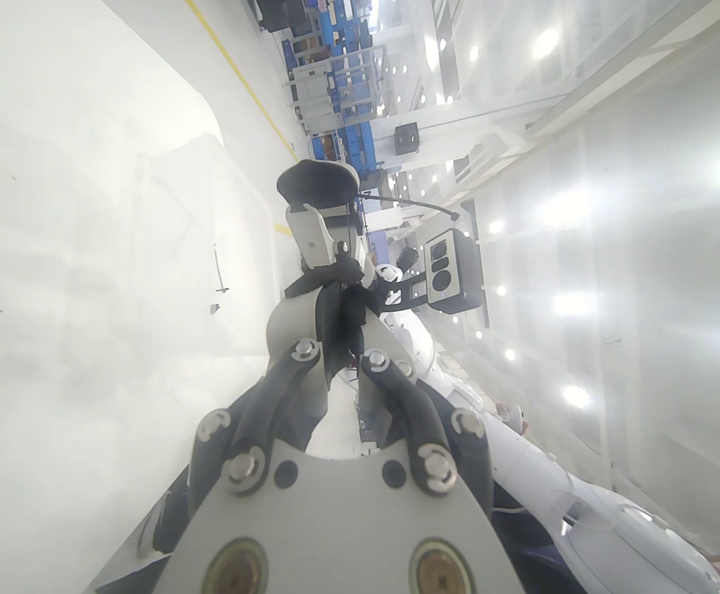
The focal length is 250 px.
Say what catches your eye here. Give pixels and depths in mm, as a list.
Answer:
- thin black strip (219, 270): 470 mm

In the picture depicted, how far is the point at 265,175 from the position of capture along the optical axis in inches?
106.76

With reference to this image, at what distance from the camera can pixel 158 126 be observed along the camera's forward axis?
0.386m

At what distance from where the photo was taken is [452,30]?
569.1cm

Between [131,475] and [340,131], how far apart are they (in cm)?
686.5

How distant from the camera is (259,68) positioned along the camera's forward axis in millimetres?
3036

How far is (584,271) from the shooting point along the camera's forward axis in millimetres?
4630

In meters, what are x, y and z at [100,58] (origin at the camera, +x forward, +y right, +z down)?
(0.311, -0.305, -0.293)

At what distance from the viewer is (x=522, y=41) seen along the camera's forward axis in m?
4.946

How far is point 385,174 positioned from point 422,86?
217.3cm

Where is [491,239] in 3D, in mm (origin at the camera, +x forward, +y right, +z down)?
(6749, 3913, -1495)

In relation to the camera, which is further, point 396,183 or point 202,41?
point 396,183

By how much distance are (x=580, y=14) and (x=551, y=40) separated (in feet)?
1.381

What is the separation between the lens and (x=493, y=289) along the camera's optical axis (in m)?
6.805

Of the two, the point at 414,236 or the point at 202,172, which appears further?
the point at 414,236

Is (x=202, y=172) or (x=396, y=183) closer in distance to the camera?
(x=202, y=172)

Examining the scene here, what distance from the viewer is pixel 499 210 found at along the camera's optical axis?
6.482 meters

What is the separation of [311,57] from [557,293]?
6916 mm
